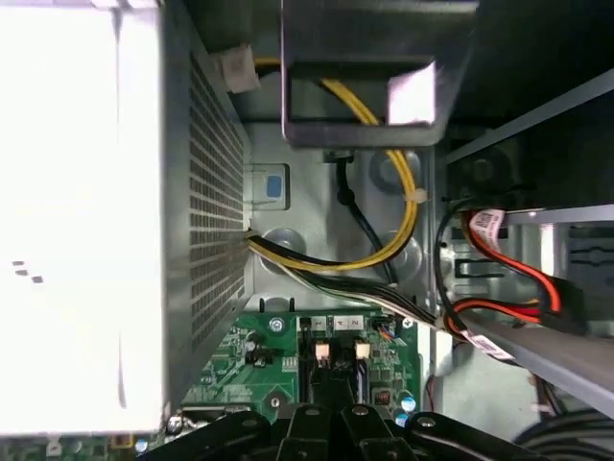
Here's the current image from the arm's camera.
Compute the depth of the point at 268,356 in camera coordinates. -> I'd say 20.8cm.
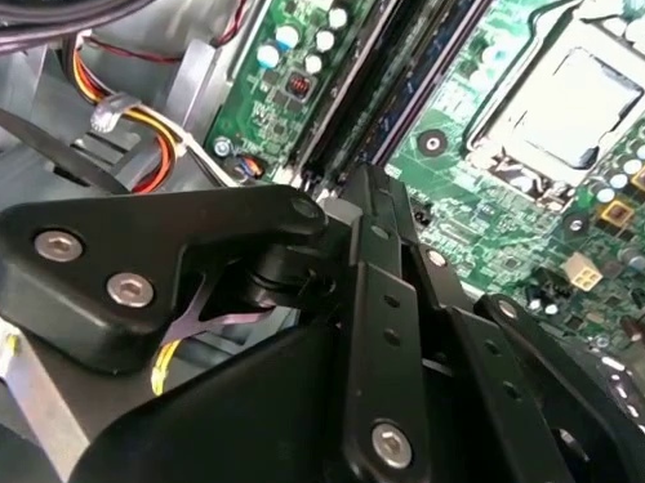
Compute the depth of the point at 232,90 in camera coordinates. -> I'd say 19.9cm.
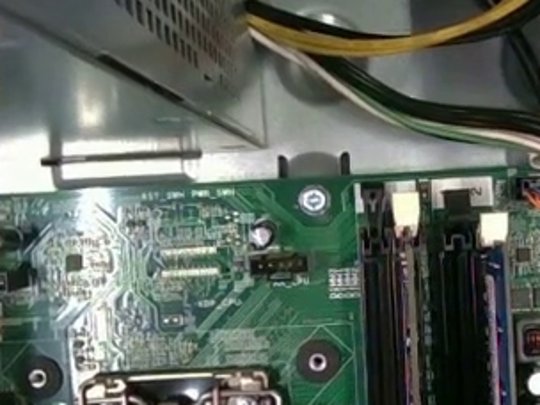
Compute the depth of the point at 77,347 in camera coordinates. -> I'd say 19.7cm.
